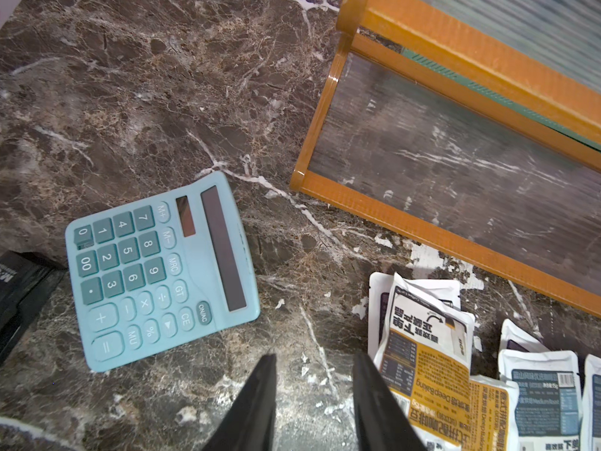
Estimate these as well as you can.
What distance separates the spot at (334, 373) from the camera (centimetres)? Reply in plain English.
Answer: From where the picture was taken, the spot at (334, 373) is about 23.6 centimetres away.
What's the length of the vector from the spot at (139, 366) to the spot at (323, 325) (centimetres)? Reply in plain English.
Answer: Between the spot at (139, 366) and the spot at (323, 325), the distance is 16.0 centimetres.
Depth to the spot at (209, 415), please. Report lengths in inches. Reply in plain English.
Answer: Along the camera's viewing axis, the spot at (209, 415) is 8.6 inches out.
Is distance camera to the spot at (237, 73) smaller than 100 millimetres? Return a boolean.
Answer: False
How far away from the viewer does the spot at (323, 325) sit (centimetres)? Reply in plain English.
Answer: In this image, the depth of the spot at (323, 325) is roughly 24.3 centimetres.
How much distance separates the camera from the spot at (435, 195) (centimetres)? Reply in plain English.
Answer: From where the picture was taken, the spot at (435, 195) is about 28.1 centimetres away.
